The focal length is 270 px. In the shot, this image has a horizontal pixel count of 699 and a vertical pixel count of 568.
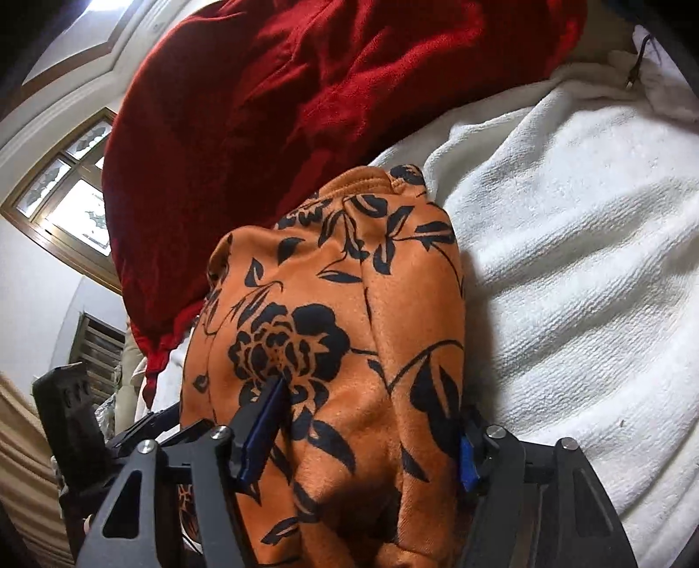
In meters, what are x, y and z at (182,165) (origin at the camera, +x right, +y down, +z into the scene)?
(-0.260, -0.213, 0.305)

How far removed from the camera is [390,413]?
0.079 m

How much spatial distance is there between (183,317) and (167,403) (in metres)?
0.165

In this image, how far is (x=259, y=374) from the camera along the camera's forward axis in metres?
0.117

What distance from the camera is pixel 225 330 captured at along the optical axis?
14.0 cm

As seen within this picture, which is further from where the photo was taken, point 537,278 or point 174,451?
point 537,278

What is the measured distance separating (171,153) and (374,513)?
489 millimetres

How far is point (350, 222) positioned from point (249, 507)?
150 millimetres

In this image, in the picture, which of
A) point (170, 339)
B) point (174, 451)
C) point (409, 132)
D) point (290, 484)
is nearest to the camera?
point (174, 451)

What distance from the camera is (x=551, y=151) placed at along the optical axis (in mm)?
120

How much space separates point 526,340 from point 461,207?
0.299 feet

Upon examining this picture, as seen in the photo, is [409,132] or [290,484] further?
[409,132]

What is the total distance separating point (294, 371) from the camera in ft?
0.338

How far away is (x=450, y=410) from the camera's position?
0.256 ft

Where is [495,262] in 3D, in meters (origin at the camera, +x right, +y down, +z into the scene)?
(0.073, -0.023, 0.125)

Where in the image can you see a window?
[74,201]

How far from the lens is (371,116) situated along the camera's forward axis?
0.649 ft

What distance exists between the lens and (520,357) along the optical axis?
104 millimetres
